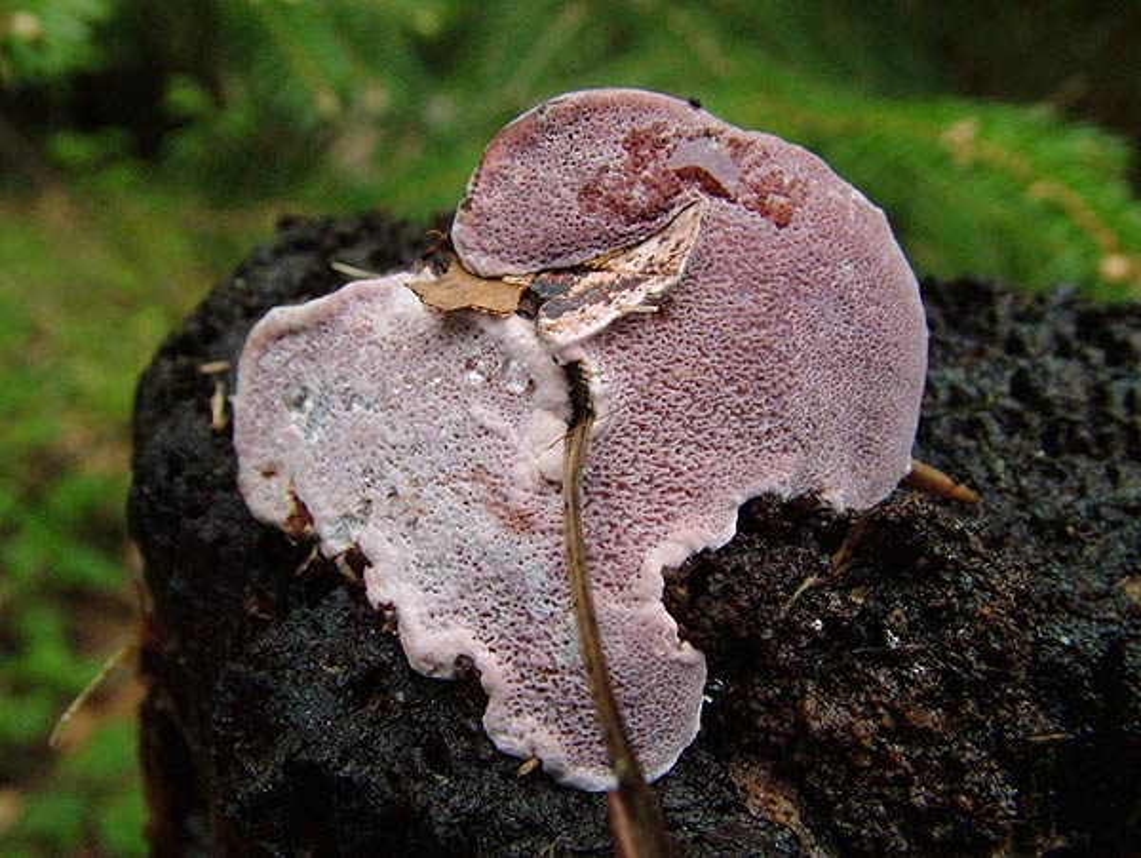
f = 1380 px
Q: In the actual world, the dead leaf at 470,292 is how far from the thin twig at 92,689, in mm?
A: 66 mm
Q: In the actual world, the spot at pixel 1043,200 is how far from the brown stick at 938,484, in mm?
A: 86 mm
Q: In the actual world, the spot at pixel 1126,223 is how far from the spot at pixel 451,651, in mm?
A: 133 mm
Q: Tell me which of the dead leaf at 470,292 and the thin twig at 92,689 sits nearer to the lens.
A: The dead leaf
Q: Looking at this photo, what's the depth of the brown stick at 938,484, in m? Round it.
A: 0.15 m
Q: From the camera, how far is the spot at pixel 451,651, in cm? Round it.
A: 13 cm
